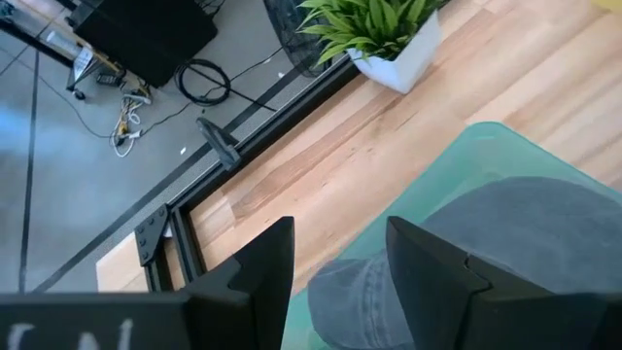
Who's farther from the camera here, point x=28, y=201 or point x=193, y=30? That's point x=28, y=201.
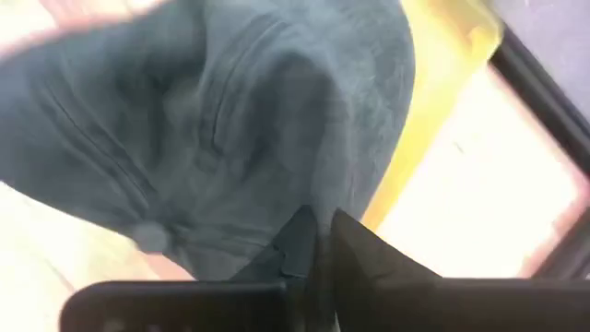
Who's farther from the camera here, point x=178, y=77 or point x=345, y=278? That's point x=178, y=77.
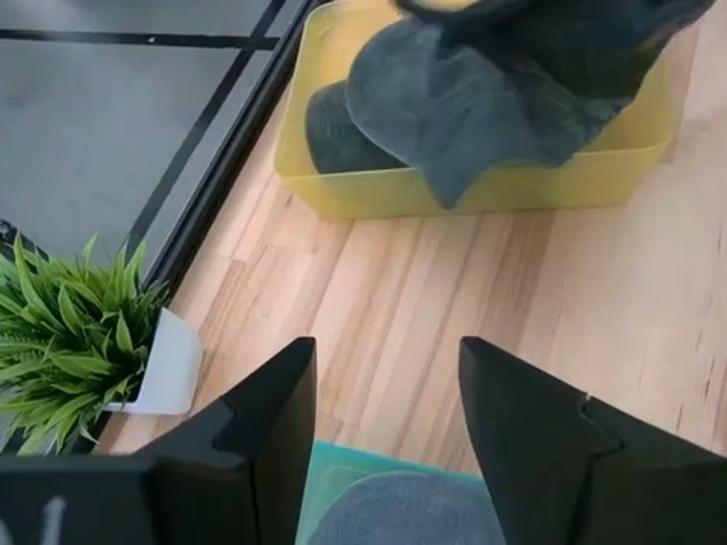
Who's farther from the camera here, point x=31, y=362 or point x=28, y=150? That's point x=28, y=150.
